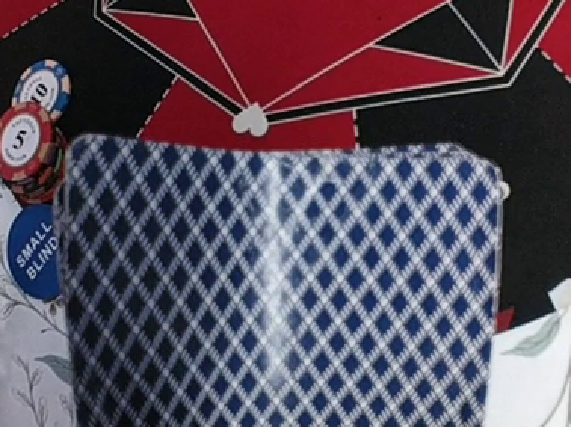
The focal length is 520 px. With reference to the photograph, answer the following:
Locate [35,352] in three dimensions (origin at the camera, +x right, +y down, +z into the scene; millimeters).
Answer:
(-129, 73, 240)

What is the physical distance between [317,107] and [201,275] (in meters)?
0.167

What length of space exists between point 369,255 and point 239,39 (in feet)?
0.624

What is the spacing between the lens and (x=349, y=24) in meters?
0.221

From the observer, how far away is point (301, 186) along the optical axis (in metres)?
0.067

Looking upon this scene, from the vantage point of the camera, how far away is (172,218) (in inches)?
2.48

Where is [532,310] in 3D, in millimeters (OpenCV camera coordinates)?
(100, 40, 191)

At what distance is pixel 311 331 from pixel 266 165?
0.022m

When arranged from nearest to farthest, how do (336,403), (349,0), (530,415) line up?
(336,403) < (530,415) < (349,0)

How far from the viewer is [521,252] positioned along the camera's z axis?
0.195m

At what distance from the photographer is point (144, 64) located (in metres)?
0.242

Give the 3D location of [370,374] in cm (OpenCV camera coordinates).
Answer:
(1.1, 2.1, 6.4)

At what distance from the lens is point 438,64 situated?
210 mm

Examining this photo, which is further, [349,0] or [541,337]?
[349,0]

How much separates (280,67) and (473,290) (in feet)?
0.588

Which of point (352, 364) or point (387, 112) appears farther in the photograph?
point (387, 112)

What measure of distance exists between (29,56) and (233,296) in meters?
0.262

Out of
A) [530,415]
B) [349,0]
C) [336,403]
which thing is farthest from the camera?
[349,0]

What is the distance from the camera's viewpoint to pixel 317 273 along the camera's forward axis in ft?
0.214

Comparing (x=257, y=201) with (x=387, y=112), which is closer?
(x=257, y=201)

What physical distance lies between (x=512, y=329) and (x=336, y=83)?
129mm

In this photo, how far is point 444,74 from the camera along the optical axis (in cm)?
20.9

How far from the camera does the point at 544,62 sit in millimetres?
200
